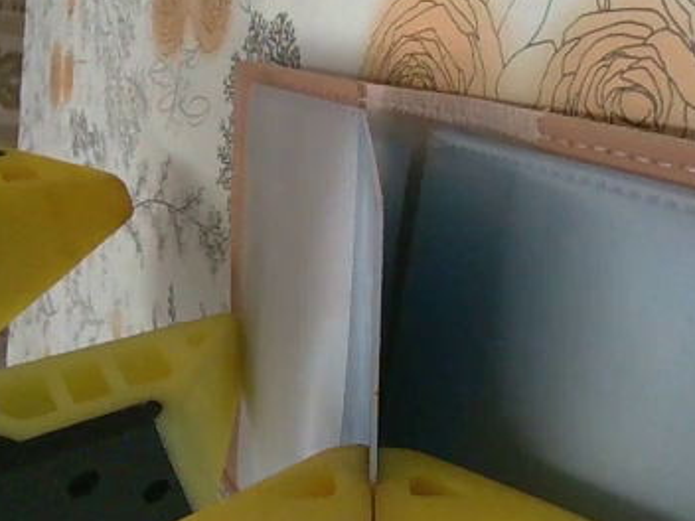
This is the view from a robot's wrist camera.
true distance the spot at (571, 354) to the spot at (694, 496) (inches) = 0.8
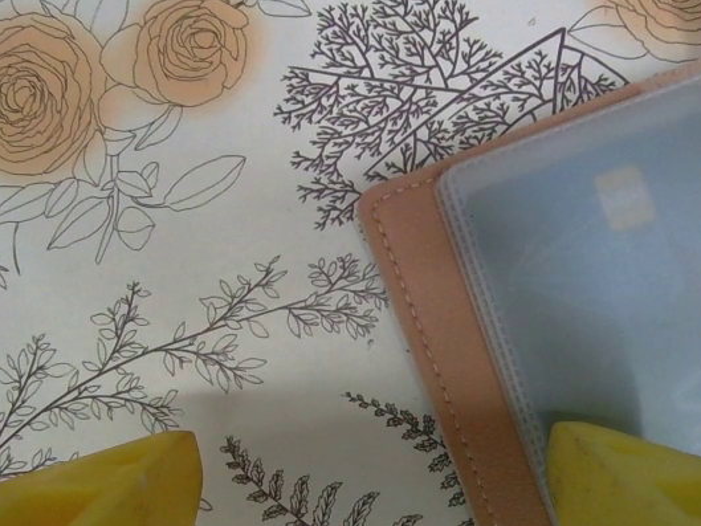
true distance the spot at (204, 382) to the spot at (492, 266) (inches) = 2.6
